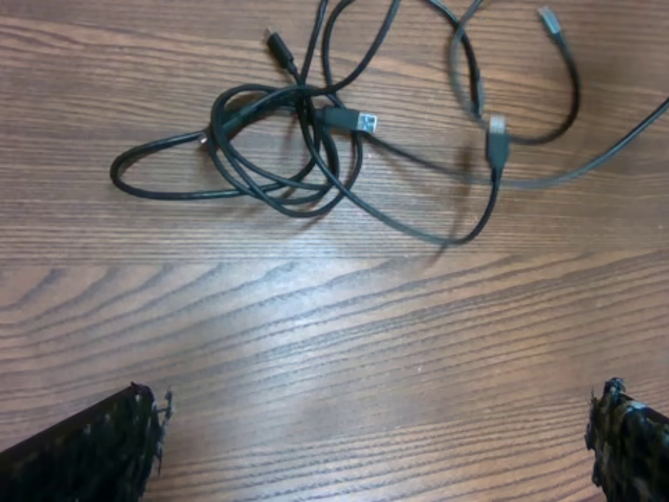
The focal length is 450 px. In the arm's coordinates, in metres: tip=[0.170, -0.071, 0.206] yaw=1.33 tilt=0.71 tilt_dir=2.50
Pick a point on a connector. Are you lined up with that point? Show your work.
Connector: at (344, 119)
Where the gripper would land if lowered vertically: (274, 362)
Error right in the picture: about 0.040 m
Error up in the picture: about 0.170 m
Picture right, in the arm's axes = (cos(yaw), sin(yaw)) = (cos(1.33), sin(1.33)) = (0.238, 0.971)
Picture up, in the arm's axes = (-sin(yaw), cos(yaw)) = (-0.971, 0.238)
Move = error right * picture right + error up * picture up = 0.040 * (0.238, 0.971) + 0.170 * (-0.971, 0.238) = (-0.156, 0.079) m
New position = tip + move = (0.170, -0.071) + (-0.156, 0.079) = (0.014, 0.008) m
Length of the move = sqrt((-0.156)^2 + 0.079^2) = 0.175 m
Lined up (within 0.02 m)? 0.175 >= 0.02, so no
